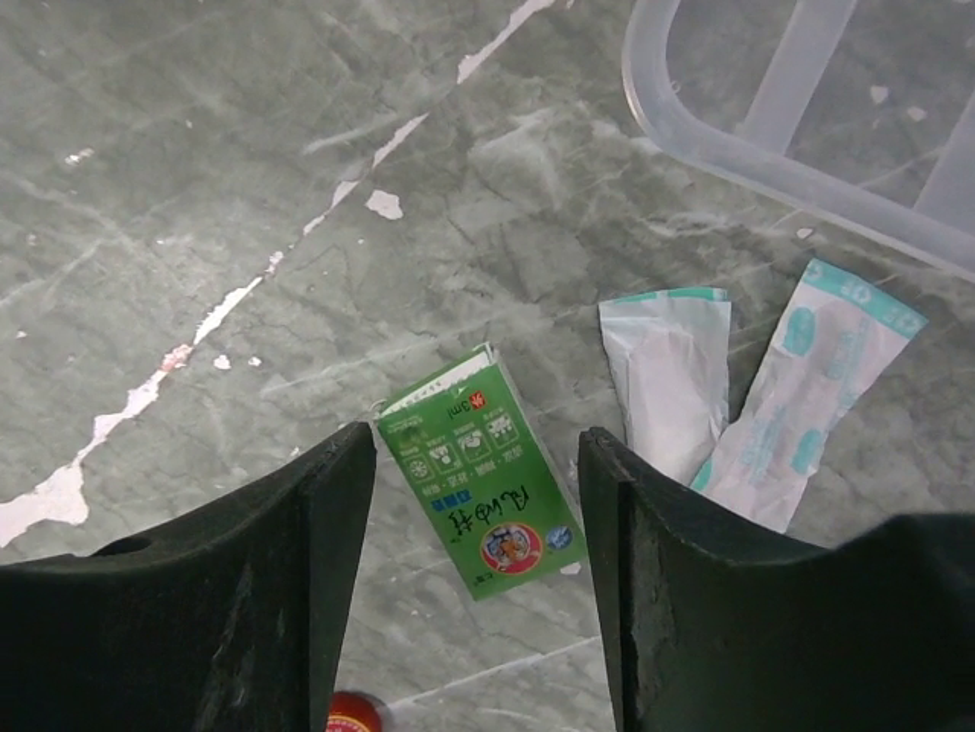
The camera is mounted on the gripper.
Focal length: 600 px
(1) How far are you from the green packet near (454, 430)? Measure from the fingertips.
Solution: ~12 mm
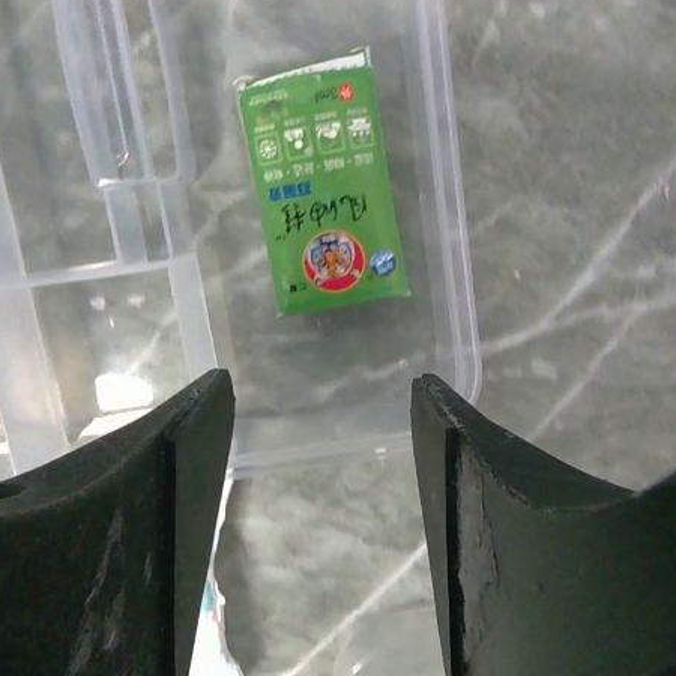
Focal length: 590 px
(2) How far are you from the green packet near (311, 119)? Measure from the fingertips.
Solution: ~63 mm
